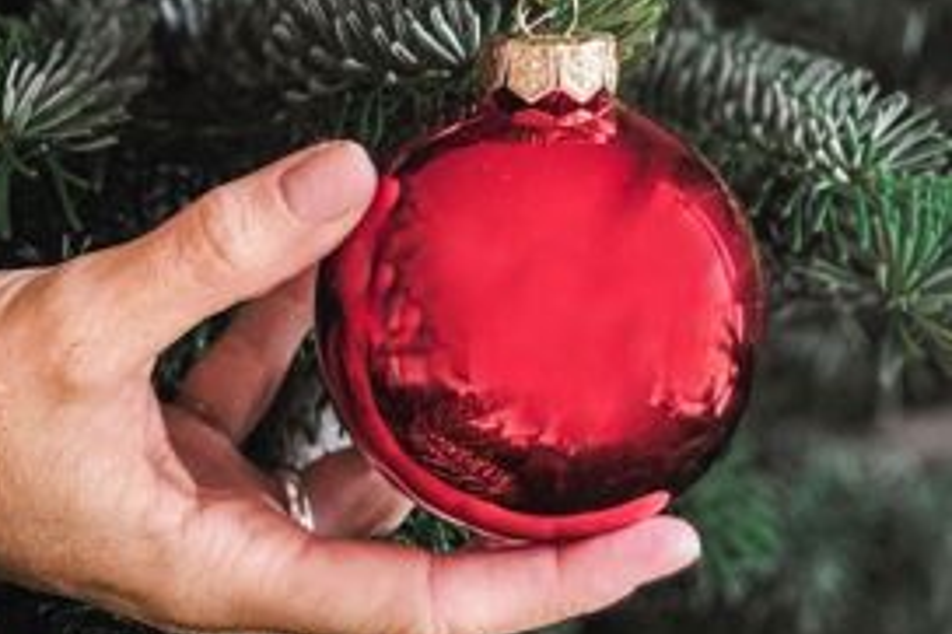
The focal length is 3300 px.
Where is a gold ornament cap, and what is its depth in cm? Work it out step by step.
Position in the image: (551, 64)
Endpoints: (484, 68), (617, 64)
Size in pixels = sqrt((617 - 484)^2 + (68 - 64)^2) = 133 px
Actual size ≈ 2.0 cm
Distance = focal length * actual size / size in pixels = 3300 * 2.0 / 133 = 49.6 cm
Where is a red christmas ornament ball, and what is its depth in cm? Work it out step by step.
Position in the image: (544, 320)
Endpoints: (411, 495), (677, 138)
Size in pixels = sqrt((677 - 411)^2 + (495 - 138)^2) = 445 px
Actual size ≈ 6.6 cm
Distance = focal length * actual size / size in pixels = 3300 * 6.6 / 445 = 48.9 cm
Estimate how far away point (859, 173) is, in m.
0.58
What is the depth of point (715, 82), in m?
0.61
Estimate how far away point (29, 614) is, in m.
0.58
